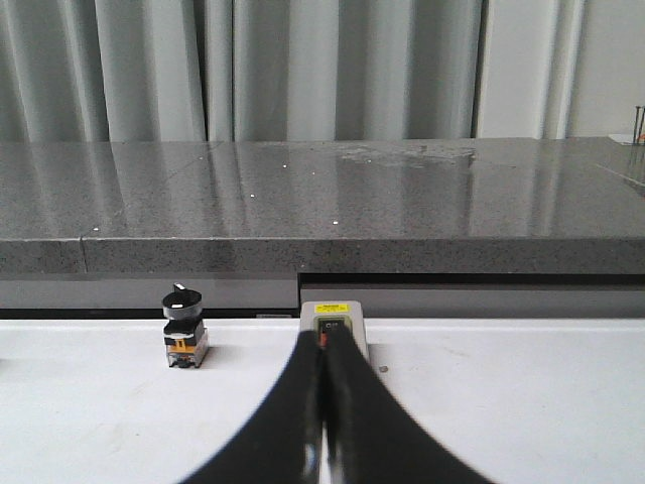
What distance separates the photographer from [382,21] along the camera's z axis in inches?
42.02

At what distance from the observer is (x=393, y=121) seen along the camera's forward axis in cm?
112.1

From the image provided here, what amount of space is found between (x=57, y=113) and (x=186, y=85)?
1.081ft

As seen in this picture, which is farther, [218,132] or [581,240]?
[218,132]

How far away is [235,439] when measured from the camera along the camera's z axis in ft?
0.233

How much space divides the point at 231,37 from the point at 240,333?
0.734 metres

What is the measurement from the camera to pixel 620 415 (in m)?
0.394

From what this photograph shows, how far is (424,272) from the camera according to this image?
51.2 cm

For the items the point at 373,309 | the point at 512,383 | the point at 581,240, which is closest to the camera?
the point at 512,383

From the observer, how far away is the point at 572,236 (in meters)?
0.498

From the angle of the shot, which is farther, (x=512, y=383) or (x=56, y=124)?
(x=56, y=124)

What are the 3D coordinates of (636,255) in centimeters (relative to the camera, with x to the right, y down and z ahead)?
(31.3, 2.5, 49.4)

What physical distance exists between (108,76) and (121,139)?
0.452ft

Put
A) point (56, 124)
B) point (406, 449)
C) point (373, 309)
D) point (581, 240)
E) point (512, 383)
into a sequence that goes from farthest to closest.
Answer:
point (56, 124), point (373, 309), point (581, 240), point (512, 383), point (406, 449)

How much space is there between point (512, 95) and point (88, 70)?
913 millimetres

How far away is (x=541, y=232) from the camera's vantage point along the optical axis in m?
0.513

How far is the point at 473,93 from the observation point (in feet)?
3.558

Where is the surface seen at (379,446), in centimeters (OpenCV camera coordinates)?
(0.8, 2.9, 6.8)

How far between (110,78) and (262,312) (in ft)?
2.516

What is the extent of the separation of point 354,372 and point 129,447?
1.126 feet

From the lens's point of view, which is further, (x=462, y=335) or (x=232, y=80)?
(x=232, y=80)

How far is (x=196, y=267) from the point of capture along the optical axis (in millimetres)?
522

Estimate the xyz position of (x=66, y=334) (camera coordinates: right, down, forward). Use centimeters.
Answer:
(-26.4, 10.8, 52.2)
